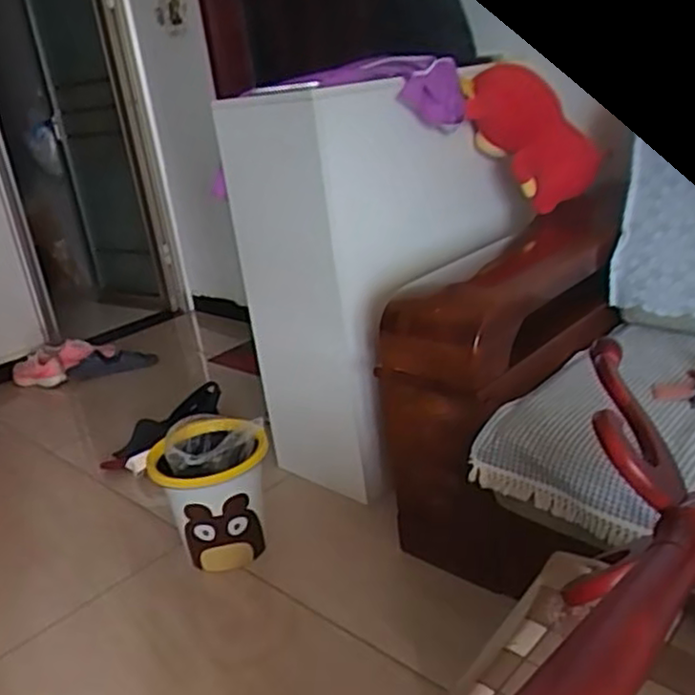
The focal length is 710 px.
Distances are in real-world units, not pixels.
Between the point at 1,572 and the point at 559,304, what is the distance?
5.274 ft

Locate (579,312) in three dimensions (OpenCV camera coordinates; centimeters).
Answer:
(46.9, -7.0, 143.0)

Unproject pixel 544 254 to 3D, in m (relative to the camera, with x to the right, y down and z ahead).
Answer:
(0.393, -0.185, 1.412)

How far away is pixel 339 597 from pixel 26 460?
3.860 feet

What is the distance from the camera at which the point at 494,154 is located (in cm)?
161.1

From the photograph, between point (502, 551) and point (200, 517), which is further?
point (200, 517)

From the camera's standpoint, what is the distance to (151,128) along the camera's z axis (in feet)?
9.016

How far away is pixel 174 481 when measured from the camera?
146.1 centimetres

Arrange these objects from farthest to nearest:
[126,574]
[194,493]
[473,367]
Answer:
[126,574], [194,493], [473,367]

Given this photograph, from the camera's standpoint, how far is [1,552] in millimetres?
1984

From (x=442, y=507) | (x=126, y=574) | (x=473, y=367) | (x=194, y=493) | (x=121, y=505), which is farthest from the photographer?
(x=121, y=505)

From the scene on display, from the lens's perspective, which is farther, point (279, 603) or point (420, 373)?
point (279, 603)

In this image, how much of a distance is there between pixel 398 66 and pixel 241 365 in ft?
4.541

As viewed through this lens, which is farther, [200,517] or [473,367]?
[200,517]

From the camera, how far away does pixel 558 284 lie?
1380 millimetres

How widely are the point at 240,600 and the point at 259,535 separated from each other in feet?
0.495

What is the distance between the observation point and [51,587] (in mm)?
1682

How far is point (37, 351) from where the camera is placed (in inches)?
106.01

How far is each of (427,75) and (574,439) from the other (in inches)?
30.82

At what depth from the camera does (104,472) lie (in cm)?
200.6

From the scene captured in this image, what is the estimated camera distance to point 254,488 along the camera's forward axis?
1.488 metres

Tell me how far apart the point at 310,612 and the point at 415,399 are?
52.6 cm

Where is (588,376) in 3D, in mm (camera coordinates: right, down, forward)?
(431, 52, 1266)
